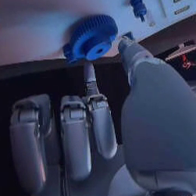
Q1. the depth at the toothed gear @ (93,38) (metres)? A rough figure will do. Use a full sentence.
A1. From the viewpoint of this photo, the toothed gear @ (93,38) is 0.11 m away.

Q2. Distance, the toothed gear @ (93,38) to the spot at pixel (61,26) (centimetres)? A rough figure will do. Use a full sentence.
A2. The spot at pixel (61,26) lies at a distance from the toothed gear @ (93,38) of about 4 cm.

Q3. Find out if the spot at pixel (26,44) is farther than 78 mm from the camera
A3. Yes

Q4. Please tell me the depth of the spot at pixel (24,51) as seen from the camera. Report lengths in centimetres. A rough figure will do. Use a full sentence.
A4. The z-distance from the camera to the spot at pixel (24,51) is 11 cm.

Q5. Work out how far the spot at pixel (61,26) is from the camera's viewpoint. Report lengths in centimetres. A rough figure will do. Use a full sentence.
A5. From where the picture was taken, the spot at pixel (61,26) is about 10 cm away.

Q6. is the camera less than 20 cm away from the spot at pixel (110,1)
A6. Yes

